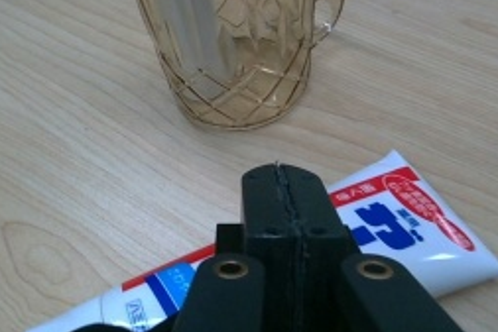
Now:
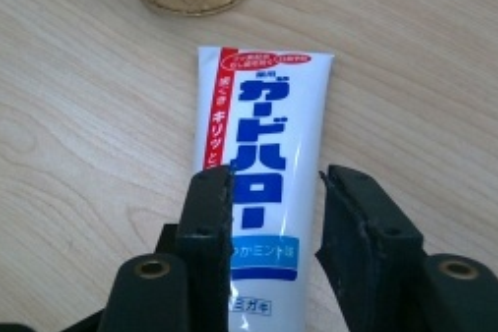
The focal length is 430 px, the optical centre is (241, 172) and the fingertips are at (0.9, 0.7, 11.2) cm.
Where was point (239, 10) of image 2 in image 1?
[285, 122]
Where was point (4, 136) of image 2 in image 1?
[40, 265]
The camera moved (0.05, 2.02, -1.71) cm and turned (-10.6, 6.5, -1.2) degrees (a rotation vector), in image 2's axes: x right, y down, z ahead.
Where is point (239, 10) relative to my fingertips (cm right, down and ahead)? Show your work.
In image 1: (285, 122)
Lens distortion: small
Without the rotation = (285, 122) rotated by (10.6, -6.5, 1.2) degrees = (239, 40)
Shift in y = 40 − 10 = 30 px
Pixels from centre = 40 − 172 = -132 px
Depth = (focal length × move down − pixels from centre × move ahead) ÷ shift = (430 × 2.02 − (-132) × (-1.71)) ÷ 30 = (868.6 − 225.72) ÷ 30 = 642.88 ÷ 30 = 21.4 cm
Right of the camera = (x − centre x) × depth ÷ focal length = (239 − 241) × 21.4 ÷ 430 = -0.1 cm
Down from the camera = (y − centre y) × depth ÷ focal length = (10 − 172) × 21.4 ÷ 430 = -8.1 cm
From the fingertips = (right, down, depth) − fingertips = (-0.1, -8.1, 21.4) − (0.9, 0.7, 11.2) = (-1.0, -8.8, 10.2) cm
Would the fingertips close on that exact spot? no
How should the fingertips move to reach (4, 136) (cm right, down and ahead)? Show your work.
In image 1: (40, 265)
Lens distortion: small
Without the rotation = (40, 265) rotated by (10.6, -6.5, 1.2) degrees = (-19, 182)
Shift in y = 182 − 136 = 46 px
Pixels from centre = 182 − 172 = 10 px
Depth = (focal length × move down − pixels from centre × move ahead) ÷ shift = (430 × 2.02 − 10 × (-1.71)) ÷ 46 = (868.6 − (-17.1)) ÷ 46 = 885.7 ÷ 46 = 19.3 cm
Right of the camera = (x − centre x) × depth ÷ focal length = (4 − 241) × 19.3 ÷ 430 = -10.6 cm
Down from the camera = (y − centre y) × depth ÷ focal length = (136 − 172) × 19.3 ÷ 430 = -1.6 cm
From the fingertips = (right, down, depth) − fingertips = (-10.6, -1.6, 19.3) − (0.9, 0.7, 11.2) = (-11.5, -2.3, 8.1) cm
Would the fingertips close on that exact spot? no
